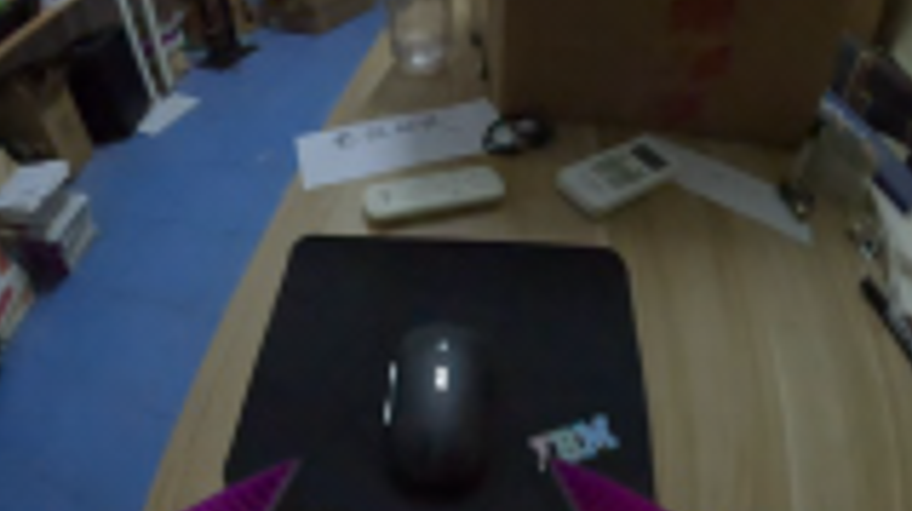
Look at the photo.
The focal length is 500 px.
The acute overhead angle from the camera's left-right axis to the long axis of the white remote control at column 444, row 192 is 16°.
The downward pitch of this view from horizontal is 48°.
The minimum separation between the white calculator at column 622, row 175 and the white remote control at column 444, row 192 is 50mm.
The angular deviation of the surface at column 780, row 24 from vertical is 2°.
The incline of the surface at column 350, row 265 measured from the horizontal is 2°.
